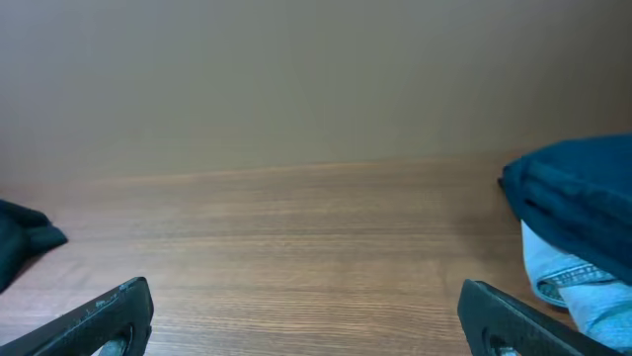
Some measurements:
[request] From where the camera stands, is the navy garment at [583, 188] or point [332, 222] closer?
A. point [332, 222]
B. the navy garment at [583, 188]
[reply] B
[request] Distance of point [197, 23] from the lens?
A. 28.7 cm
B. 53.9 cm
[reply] B
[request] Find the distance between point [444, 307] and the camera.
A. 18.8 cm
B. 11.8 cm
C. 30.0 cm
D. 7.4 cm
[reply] C
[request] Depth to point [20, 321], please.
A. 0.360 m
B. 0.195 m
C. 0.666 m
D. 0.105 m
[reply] A
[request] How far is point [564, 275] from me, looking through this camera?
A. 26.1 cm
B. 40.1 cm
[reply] A
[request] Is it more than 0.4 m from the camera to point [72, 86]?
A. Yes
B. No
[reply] A
